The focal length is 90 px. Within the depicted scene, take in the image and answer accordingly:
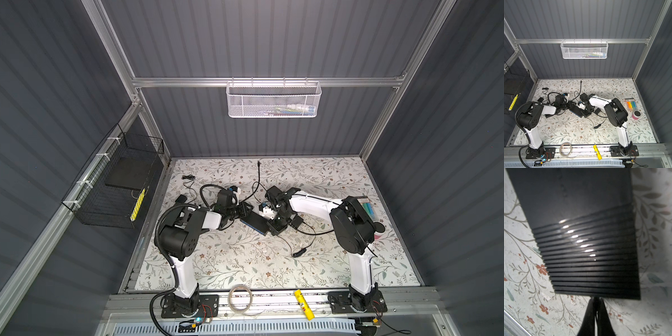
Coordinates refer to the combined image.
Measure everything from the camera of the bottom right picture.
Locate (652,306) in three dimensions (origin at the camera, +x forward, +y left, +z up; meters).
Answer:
(0.082, -0.060, -0.047)

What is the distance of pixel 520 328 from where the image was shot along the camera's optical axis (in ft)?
0.756

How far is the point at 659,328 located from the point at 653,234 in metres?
0.090

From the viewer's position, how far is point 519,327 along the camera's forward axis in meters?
0.230

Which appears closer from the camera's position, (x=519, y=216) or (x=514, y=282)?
(x=519, y=216)

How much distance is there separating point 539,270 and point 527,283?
1.58 inches

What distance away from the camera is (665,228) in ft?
0.187

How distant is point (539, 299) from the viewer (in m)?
0.150

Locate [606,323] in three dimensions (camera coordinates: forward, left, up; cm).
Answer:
(6.5, -1.3, -4.6)

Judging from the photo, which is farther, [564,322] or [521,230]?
[564,322]

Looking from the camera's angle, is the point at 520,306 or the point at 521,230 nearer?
the point at 521,230

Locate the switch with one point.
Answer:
(583, 233)

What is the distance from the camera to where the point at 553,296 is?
0.134 meters

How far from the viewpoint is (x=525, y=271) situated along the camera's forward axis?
13.6 centimetres

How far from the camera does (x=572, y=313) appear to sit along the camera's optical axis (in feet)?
0.436

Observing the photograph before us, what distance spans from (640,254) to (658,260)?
13 millimetres

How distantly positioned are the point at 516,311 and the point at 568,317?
0.127 metres

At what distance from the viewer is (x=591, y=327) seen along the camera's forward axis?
6.3 cm
